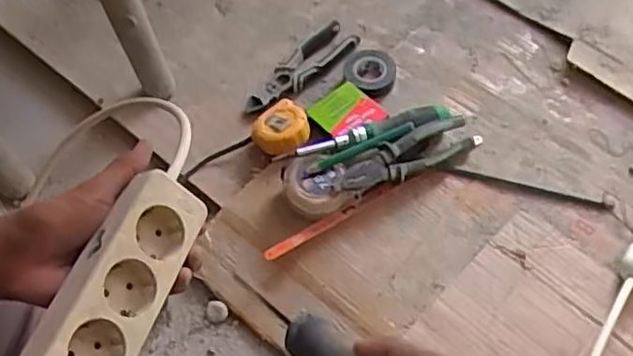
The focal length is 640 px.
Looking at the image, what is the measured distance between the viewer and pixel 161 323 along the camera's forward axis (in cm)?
70.8

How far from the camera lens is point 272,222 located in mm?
733

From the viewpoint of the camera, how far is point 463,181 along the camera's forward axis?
76.7cm

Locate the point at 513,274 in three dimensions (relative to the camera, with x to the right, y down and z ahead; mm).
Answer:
(214, 105, 698)

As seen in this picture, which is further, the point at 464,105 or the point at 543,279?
the point at 464,105

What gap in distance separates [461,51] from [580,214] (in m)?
0.269

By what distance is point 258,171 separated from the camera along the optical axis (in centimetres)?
77.2

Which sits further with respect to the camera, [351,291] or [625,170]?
[625,170]

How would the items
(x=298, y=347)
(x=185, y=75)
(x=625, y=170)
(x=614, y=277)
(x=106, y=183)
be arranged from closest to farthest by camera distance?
(x=298, y=347) → (x=106, y=183) → (x=614, y=277) → (x=625, y=170) → (x=185, y=75)

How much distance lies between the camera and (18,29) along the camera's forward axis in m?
0.888

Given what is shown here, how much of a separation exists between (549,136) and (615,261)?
18.2cm

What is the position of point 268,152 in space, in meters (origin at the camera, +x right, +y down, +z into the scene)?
(-0.058, -0.031, 0.773)

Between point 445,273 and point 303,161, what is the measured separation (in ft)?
0.662

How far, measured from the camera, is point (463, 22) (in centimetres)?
85.5

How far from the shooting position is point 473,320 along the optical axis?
0.676 metres

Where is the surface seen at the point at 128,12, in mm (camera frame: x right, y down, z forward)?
(-206, -182, 708)

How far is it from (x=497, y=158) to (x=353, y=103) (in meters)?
0.189

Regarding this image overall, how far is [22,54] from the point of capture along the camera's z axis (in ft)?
2.923

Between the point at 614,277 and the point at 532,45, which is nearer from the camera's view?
the point at 614,277

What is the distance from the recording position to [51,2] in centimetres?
91.1

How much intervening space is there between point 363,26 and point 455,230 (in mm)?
342

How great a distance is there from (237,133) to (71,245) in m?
0.396

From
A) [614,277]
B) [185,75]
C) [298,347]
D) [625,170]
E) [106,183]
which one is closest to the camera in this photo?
[298,347]
